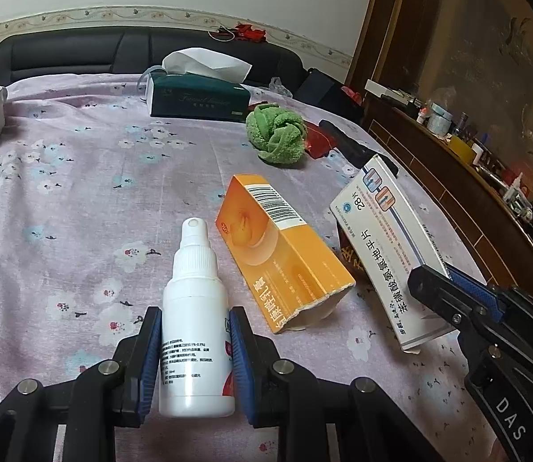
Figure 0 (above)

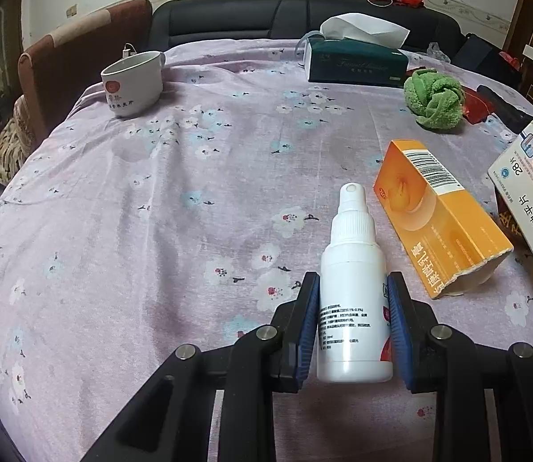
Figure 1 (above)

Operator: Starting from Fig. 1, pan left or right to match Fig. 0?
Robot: right
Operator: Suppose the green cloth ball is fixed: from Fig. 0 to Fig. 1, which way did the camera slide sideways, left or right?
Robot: left
